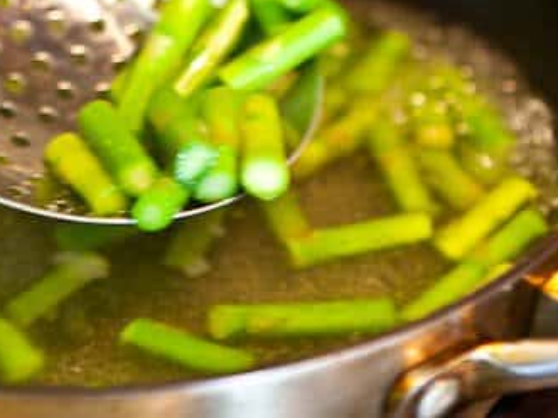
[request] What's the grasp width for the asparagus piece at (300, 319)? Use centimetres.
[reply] Approximately 0.8 centimetres
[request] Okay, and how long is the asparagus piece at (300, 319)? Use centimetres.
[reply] Approximately 4.7 centimetres
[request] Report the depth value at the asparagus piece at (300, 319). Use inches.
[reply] Approximately 19.3 inches
